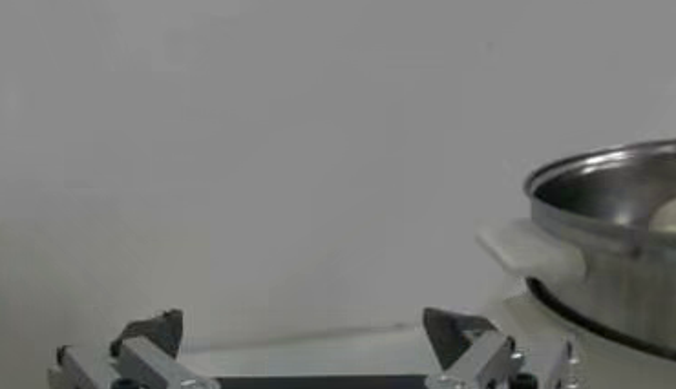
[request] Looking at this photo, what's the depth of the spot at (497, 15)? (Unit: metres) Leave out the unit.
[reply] 0.678
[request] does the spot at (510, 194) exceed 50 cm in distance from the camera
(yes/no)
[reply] yes
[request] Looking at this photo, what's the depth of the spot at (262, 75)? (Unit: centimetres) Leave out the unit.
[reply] 67.8
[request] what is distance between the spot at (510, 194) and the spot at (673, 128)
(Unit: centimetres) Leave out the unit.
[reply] 19.2
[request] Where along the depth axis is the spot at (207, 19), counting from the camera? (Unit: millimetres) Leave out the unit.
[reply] 660
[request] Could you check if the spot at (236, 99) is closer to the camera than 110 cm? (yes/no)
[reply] yes
